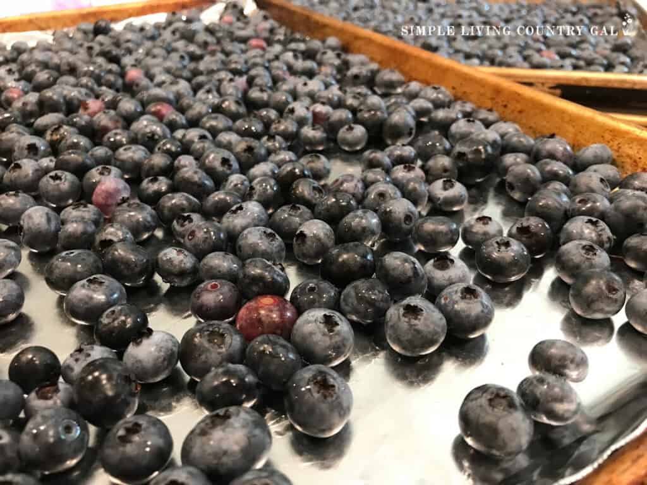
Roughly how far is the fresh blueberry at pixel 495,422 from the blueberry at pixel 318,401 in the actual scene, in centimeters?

I'd say 3.4 centimeters.

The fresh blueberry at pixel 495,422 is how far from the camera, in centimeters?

Roughly 16.2 centimeters.

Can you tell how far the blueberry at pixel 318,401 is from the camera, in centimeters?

About 16.5 centimeters from the camera.

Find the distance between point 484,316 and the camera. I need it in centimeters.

Roughly 19.2 centimeters.

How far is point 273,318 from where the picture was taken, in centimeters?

Looks like 18.7 centimeters.

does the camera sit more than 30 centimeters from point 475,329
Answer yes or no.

no

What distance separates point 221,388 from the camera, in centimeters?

The camera is 16.7 centimeters from point 221,388.

